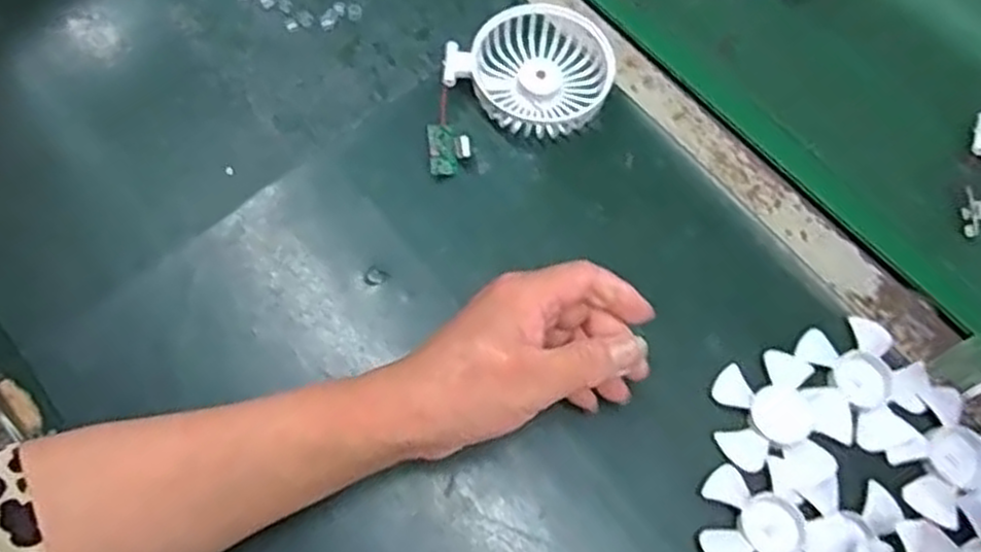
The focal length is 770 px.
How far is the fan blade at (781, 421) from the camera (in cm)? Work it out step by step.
Edges: (714, 439), (844, 397)
Actual span ≈ 7.6 cm
Apparent span = √((844 − 714)² + (439 − 397)²) = 137 px
Depth = focal length × actual span ÷ apparent span = 770 × 7.6 ÷ 137 = 42.7 cm
